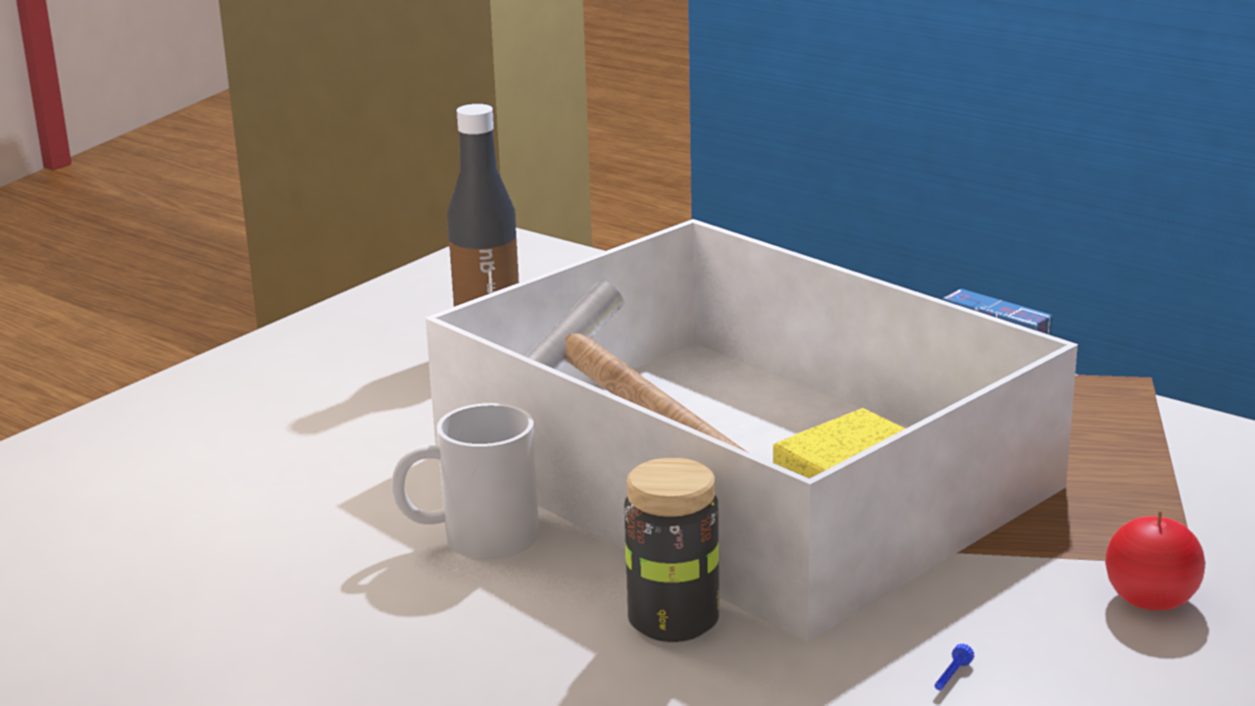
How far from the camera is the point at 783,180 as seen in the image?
2.204 m

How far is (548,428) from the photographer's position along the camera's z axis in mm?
1396

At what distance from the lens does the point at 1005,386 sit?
133.8cm

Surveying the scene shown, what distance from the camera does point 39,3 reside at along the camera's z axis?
445.7 cm

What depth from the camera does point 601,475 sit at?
4.481ft

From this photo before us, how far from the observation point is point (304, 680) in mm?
1230

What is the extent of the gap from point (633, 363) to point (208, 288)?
7.824 feet

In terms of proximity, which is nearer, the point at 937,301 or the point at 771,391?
the point at 937,301

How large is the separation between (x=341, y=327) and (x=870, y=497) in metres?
0.676

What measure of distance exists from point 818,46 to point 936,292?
1.012 feet

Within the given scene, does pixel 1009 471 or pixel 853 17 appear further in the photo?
pixel 853 17

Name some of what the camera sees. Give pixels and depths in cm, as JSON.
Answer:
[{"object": "jar", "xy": [672, 549], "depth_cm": 122.3}, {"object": "mug", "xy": [480, 480], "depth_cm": 134.0}]

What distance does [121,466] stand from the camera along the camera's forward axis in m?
1.517

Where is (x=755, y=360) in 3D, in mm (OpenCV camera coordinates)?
(113, 6, 1648)

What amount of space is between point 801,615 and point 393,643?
0.905 feet

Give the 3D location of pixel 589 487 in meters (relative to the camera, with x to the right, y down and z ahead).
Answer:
(-0.028, 0.099, 1.381)

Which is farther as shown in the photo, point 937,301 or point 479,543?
point 937,301

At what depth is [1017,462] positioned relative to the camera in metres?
1.379
